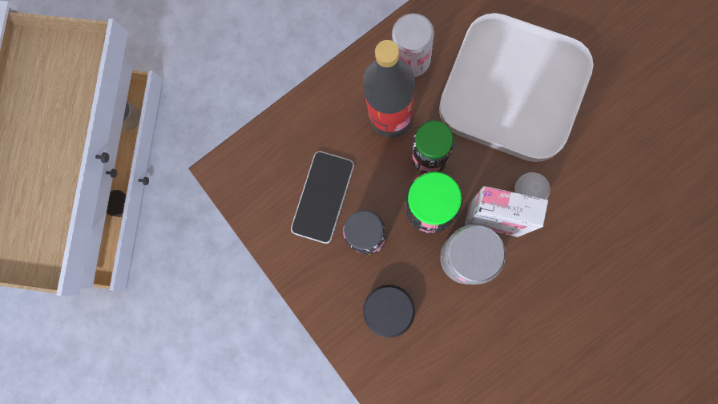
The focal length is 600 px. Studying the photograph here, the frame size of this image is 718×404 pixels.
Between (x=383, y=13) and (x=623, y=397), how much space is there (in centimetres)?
142.6

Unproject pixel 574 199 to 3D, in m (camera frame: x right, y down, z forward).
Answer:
(0.364, -0.003, 1.019)

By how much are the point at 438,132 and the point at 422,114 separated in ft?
0.523

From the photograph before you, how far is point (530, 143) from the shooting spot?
103.4 cm

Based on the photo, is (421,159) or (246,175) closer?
(421,159)

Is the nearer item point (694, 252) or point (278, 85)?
point (694, 252)

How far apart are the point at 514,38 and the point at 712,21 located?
1.111 feet

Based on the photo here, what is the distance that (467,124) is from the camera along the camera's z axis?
3.431ft

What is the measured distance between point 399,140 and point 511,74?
0.226 meters

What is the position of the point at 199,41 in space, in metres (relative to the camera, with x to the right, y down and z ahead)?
(-0.535, -0.538, 2.022)

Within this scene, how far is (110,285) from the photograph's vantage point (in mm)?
1849

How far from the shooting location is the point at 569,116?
1.035 metres

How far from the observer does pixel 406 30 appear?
0.952 meters

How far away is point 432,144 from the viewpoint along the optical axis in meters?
0.904

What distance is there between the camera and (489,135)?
1.041 m

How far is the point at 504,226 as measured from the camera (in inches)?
36.39

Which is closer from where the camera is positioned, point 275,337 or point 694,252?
point 694,252
